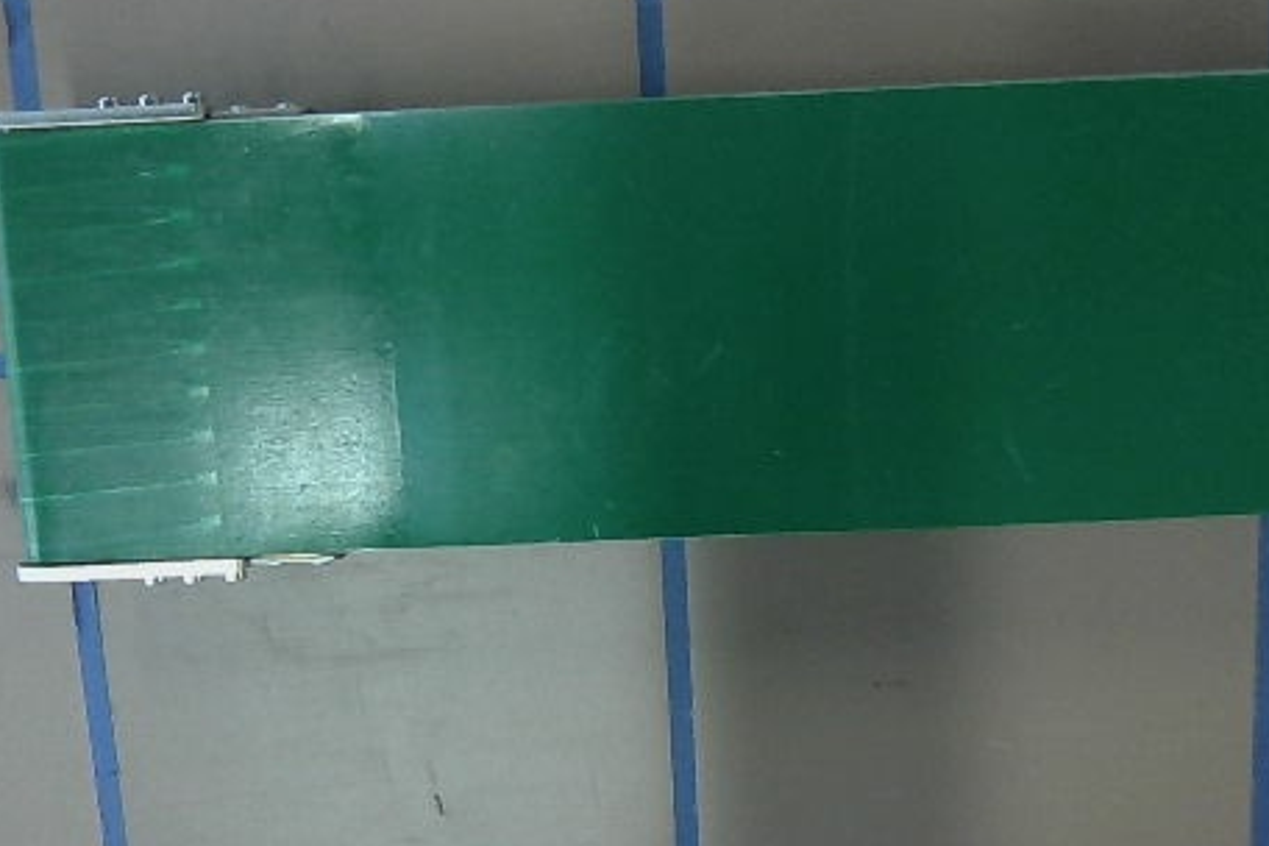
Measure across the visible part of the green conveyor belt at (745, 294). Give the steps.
Physical span ≈ 14.7 cm
Edges: (737, 98), (755, 532)
Apparent span = √((755 − 737)² + (532 − 98)²) = 434 px
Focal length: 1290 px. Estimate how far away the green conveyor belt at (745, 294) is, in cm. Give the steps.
Depth = focal length × physical span / apparent span = 1290 × 14.7 / 434 = 43.7 cm
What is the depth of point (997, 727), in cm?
52.9
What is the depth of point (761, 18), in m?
0.489
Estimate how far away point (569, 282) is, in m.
0.438
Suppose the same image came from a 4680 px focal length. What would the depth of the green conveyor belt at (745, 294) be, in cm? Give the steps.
Depth = focal length × physical span / apparent span = 4680 × 14.7 / 434 = 158.5 cm
